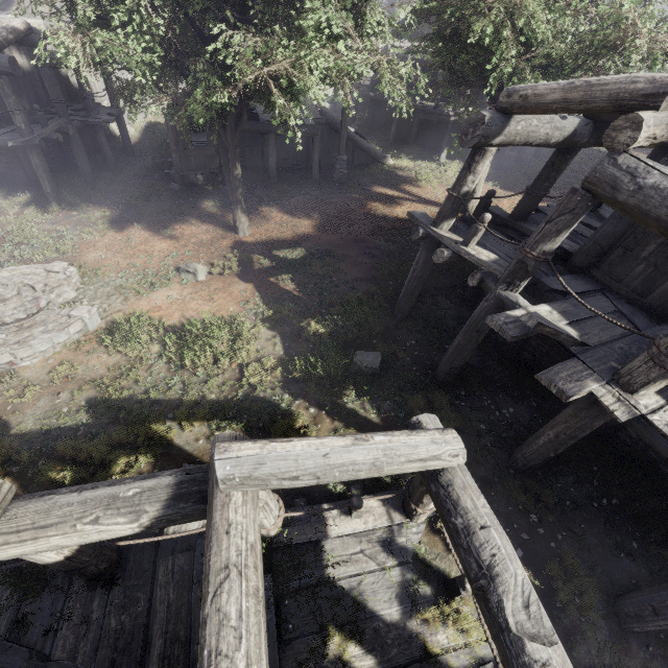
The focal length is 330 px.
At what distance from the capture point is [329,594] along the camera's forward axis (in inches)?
184

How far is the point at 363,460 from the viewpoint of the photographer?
3.07 m

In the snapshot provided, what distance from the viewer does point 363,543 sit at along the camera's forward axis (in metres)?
5.09

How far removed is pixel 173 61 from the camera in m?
9.10

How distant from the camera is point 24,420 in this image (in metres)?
6.67

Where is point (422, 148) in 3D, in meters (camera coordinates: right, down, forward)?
(5.88, -12.35, 22.27)

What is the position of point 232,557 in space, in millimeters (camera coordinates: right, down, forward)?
(-731, 1609, 2400)

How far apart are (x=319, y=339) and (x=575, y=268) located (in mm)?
5844

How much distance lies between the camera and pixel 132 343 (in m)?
7.95

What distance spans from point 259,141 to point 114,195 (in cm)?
768

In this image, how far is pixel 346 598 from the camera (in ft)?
15.4

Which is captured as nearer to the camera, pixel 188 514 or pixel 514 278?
pixel 188 514

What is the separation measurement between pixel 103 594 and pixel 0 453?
361 cm

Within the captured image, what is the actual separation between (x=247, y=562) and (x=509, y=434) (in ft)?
20.0

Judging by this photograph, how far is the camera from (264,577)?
15.0 feet

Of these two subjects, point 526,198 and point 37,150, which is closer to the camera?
point 526,198

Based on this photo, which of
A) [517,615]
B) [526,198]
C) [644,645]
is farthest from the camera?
[526,198]

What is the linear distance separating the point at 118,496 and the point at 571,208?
6.61 meters

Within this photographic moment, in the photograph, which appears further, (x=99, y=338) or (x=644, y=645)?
(x=99, y=338)

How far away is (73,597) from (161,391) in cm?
362

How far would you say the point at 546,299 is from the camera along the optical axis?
6.11 m

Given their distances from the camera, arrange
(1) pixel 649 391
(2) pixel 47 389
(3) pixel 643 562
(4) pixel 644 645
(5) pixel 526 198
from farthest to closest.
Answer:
1. (5) pixel 526 198
2. (2) pixel 47 389
3. (3) pixel 643 562
4. (4) pixel 644 645
5. (1) pixel 649 391

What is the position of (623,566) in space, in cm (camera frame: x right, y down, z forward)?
(458, 367, 529)
